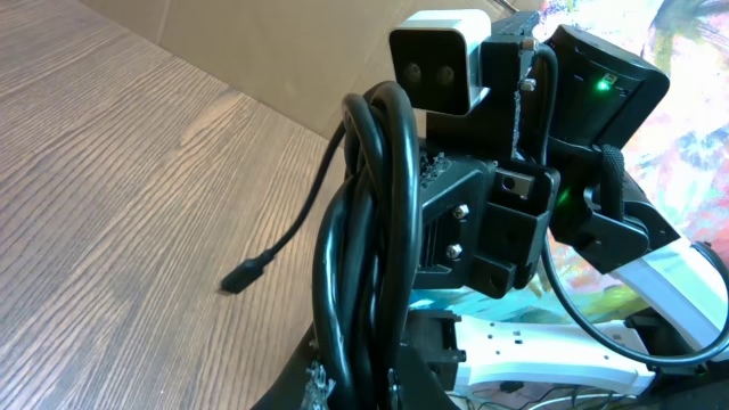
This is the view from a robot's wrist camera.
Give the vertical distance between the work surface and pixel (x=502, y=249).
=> 14.2 inches
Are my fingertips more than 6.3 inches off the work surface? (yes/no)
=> Yes
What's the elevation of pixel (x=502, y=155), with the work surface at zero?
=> 15.3 inches
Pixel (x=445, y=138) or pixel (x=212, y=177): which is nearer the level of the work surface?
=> Pixel (x=212, y=177)
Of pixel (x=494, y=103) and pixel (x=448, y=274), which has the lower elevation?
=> Pixel (x=448, y=274)
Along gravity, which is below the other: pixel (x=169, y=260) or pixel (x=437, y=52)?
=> Pixel (x=169, y=260)
